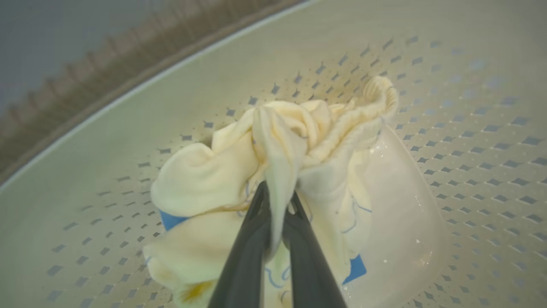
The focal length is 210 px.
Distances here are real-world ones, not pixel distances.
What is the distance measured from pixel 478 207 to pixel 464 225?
0.02 m

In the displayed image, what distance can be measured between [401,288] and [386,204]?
0.09 meters

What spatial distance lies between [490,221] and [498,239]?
22mm

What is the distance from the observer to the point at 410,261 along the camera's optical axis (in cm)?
20.2

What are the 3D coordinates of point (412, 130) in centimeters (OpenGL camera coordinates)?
(13.7, 1.7, -20.3)

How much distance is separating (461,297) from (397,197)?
0.13 metres

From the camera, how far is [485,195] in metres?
0.21

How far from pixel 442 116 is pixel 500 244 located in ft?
0.51

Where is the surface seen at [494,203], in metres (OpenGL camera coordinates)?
(0.231, -0.059, -0.207)

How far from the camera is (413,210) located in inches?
7.99

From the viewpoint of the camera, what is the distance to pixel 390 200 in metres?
0.20

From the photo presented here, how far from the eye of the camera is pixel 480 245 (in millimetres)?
206

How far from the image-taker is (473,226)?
0.21m

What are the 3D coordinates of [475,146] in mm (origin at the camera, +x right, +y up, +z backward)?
(205, 1, -204)

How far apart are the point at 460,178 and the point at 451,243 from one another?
0.221 ft

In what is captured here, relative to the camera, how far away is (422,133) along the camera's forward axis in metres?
0.20

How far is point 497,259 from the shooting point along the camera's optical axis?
0.676ft

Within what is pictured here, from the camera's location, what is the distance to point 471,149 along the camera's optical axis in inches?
8.05
